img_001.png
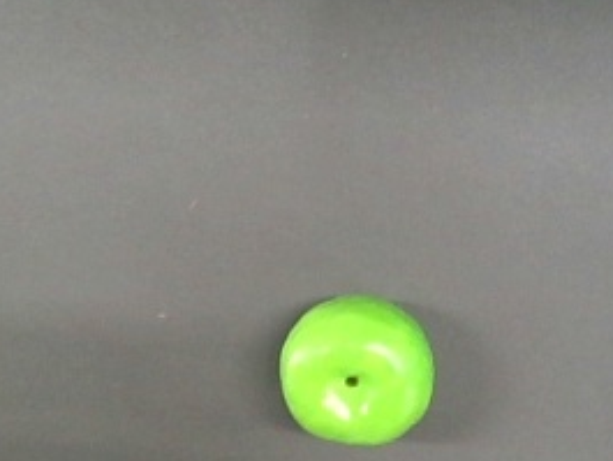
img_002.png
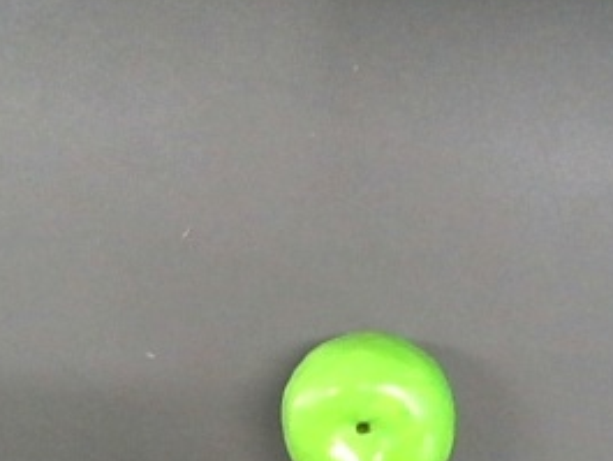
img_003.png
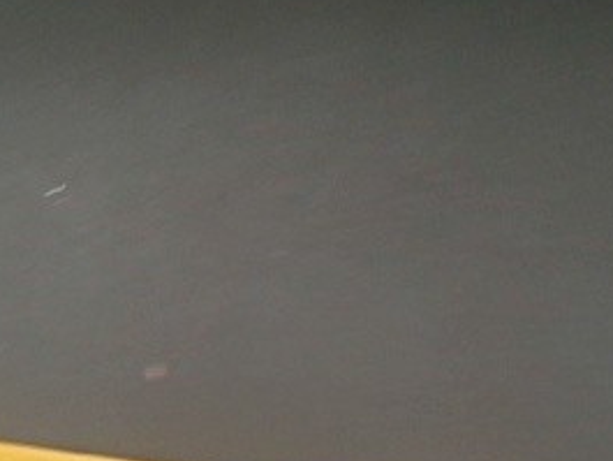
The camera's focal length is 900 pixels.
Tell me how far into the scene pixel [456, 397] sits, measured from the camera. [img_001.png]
The distance between the lens and pixel [456, 397] is 19.5 in.

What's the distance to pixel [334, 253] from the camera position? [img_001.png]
Relative to the camera, pixel [334, 253] sits at a depth of 19.4 in.

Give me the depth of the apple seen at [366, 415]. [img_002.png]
Along the camera's viewing axis, the apple seen at [366, 415] is 14.6 in out.

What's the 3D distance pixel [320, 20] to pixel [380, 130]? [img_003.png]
The straight-line distance between pixel [320, 20] and pixel [380, 130] is 1.7 in.

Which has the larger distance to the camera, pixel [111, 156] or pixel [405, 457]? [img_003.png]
In terms of distance to the camera, between pixel [111, 156] and pixel [405, 457] the larger belongs to pixel [111, 156].

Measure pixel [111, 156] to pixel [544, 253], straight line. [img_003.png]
The distance separating pixel [111, 156] and pixel [544, 253] is roughly 6.2 in.

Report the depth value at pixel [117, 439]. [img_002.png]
The range from the camera to pixel [117, 439] is 17.8 in.

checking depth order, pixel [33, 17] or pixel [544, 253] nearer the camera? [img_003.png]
Comparing pixel [33, 17] with pixel [544, 253], the nearer to the camera is pixel [544, 253].

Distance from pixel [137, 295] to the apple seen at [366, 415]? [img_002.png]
Between the apple seen at [366, 415] and pixel [137, 295], the distance is 5.6 in.

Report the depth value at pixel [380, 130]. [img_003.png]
The distance between the lens and pixel [380, 130] is 11.5 in.

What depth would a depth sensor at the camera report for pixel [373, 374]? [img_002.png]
Pixel [373, 374] lies at roughly 14.7 in from the camera.

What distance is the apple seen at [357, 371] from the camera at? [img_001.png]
The distance from the camera to the apple seen at [357, 371] is 16.7 in.

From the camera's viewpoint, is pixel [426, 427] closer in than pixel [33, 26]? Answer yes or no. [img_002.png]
yes

